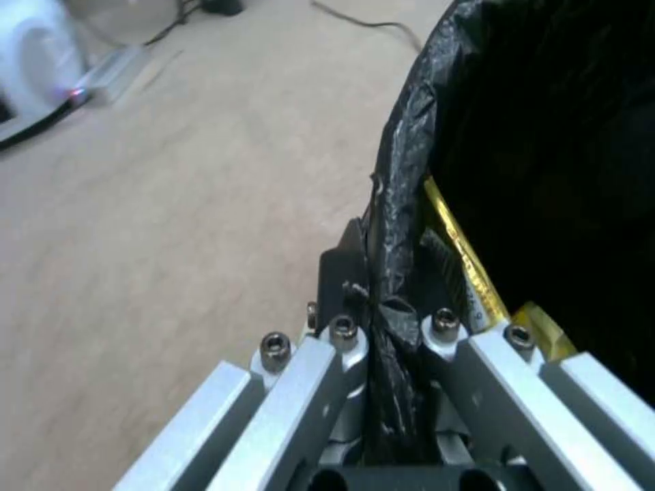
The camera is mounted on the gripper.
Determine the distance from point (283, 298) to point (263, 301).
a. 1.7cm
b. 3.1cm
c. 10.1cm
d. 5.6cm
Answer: b
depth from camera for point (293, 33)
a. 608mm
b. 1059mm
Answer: b
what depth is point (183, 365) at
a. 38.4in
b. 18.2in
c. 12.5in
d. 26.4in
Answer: b
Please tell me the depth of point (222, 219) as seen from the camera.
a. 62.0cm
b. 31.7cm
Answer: a
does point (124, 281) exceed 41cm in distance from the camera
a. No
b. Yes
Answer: b
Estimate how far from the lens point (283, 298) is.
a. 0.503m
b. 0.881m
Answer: a
